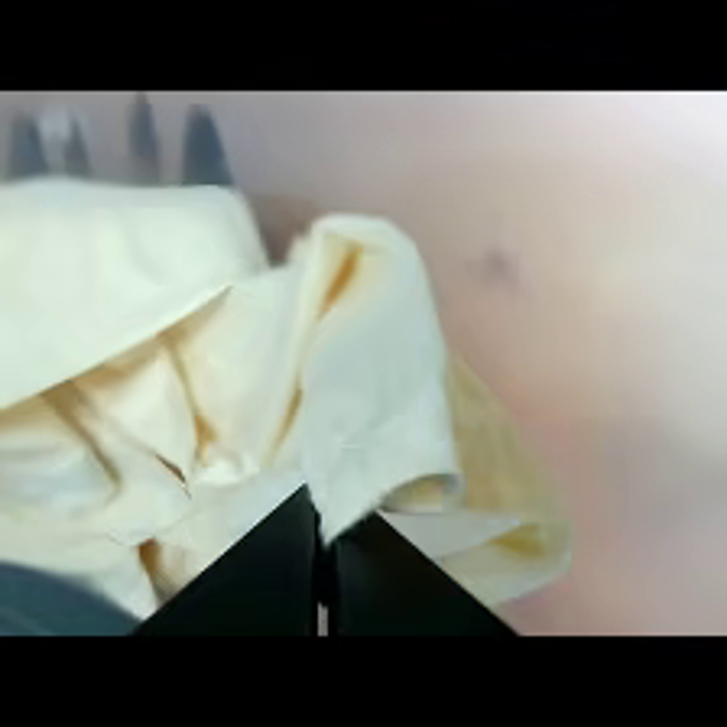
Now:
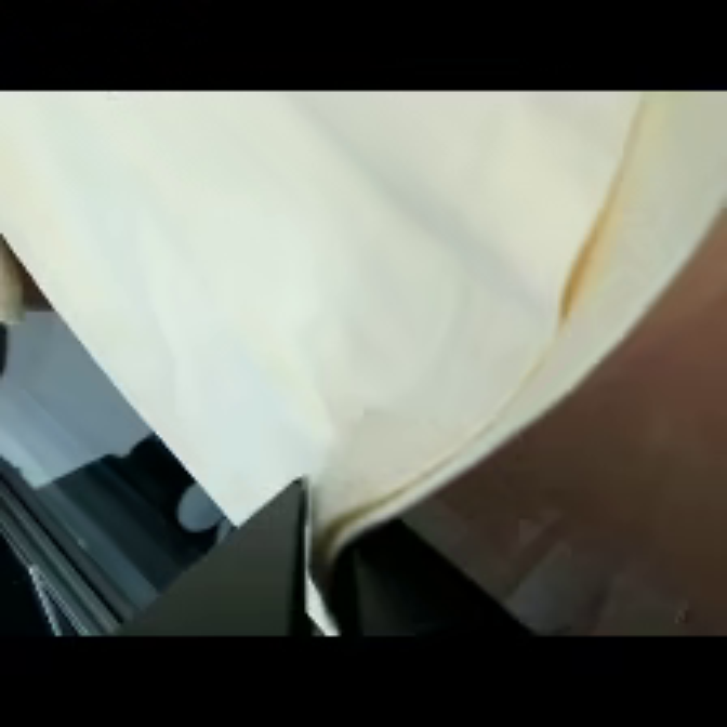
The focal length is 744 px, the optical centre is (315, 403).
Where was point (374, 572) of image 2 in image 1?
on the gripper
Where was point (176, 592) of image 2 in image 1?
on the gripper
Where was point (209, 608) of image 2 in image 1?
on the gripper
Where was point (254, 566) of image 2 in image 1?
on the gripper
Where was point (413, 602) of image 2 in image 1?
on the gripper
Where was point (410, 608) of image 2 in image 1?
on the gripper
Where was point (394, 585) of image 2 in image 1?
on the gripper
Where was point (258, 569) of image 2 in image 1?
on the gripper
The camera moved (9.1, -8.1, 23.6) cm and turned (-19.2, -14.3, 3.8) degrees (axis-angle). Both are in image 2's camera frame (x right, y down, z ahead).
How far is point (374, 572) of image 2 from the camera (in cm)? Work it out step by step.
Same point in image 1: it moves with the camera, so can't triangulate
Estimated depth ~ 12.1 cm
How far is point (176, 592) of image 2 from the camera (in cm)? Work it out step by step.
Same point in image 1: it moves with the camera, so can't triangulate
Estimated depth ~ 11.2 cm
